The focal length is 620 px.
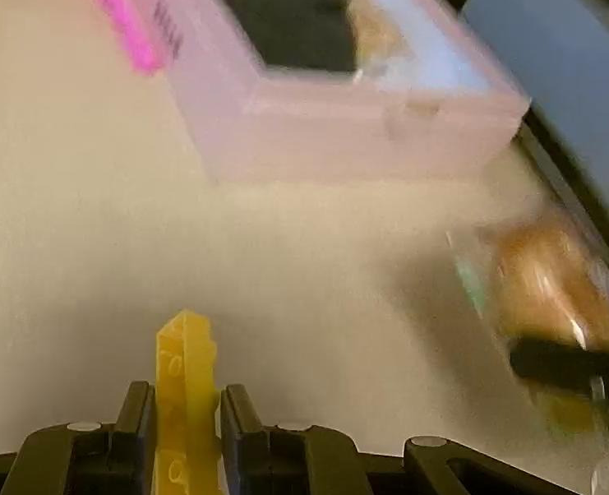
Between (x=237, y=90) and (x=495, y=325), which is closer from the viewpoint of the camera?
(x=495, y=325)

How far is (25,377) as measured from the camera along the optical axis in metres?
0.203

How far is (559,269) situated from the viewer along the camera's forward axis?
0.215 meters

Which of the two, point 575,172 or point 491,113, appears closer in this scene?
point 491,113

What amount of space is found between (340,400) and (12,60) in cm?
25.0

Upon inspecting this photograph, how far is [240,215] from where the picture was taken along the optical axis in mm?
300

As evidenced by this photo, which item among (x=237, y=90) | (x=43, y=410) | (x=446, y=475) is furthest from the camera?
(x=237, y=90)

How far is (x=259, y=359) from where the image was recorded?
25.3 cm

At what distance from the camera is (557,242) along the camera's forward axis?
0.732ft

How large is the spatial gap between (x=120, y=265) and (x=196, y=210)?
5.3cm

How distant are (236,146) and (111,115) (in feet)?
0.240

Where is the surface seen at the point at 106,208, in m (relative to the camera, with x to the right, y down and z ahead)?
(-0.089, -0.018, 0.268)

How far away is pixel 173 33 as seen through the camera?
0.326 metres

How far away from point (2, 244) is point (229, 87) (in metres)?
0.125

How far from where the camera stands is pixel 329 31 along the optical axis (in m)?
0.342

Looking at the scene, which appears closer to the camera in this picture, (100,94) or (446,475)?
(446,475)

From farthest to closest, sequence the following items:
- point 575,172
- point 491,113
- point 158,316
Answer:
point 575,172 → point 491,113 → point 158,316

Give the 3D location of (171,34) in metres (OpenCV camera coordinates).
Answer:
(-0.072, -0.122, 0.330)

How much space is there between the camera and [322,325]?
279 millimetres

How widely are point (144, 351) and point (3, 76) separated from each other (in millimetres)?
176

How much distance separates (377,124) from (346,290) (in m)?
0.090

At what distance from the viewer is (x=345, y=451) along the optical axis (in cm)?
9.3

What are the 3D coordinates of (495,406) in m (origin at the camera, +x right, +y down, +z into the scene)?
(0.098, 0.078, 0.293)
